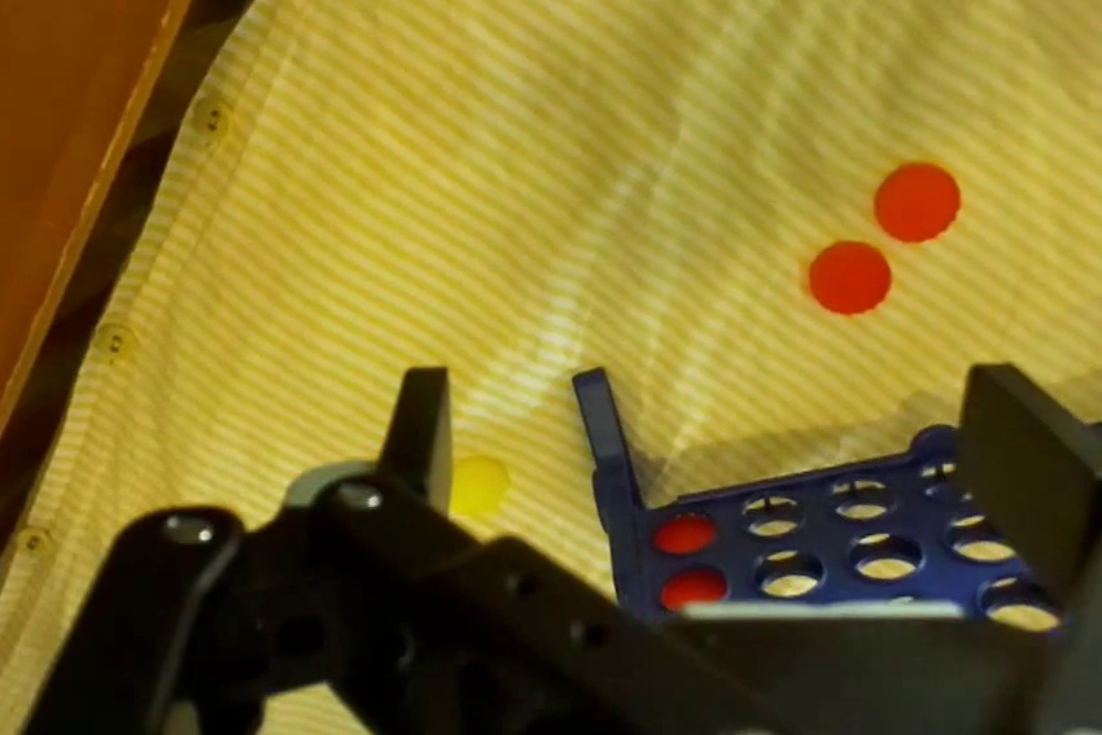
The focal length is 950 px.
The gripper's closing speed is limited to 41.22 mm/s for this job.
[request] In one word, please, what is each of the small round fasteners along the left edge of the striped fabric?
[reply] Button
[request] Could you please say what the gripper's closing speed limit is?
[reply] 41.22 mm/s
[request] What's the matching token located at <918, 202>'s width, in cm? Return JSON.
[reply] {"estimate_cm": 3.4}
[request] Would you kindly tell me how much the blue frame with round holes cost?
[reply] I can't tell its price.
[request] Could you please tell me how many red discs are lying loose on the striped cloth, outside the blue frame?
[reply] There are two red discs lying loose on the cloth.
